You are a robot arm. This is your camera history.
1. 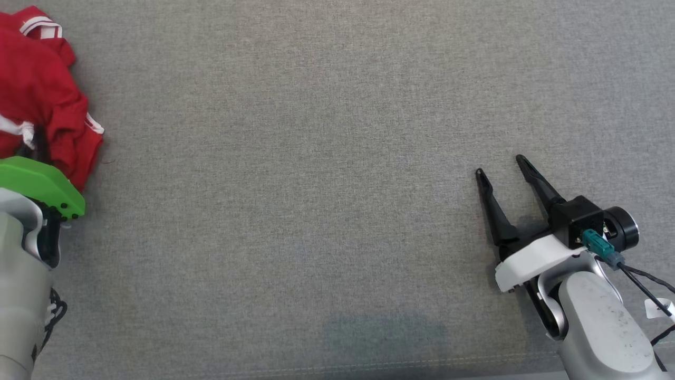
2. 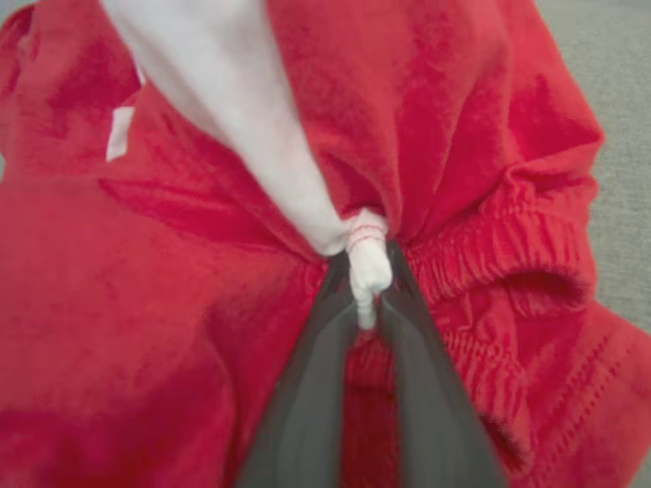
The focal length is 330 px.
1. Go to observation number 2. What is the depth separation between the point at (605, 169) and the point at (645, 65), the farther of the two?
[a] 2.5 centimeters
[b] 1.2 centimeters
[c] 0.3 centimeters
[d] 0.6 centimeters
[a]
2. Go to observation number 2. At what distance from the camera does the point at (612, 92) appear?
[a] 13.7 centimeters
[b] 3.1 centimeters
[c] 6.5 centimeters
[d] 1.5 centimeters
[a]
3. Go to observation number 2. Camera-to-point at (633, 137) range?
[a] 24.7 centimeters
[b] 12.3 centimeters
[b]
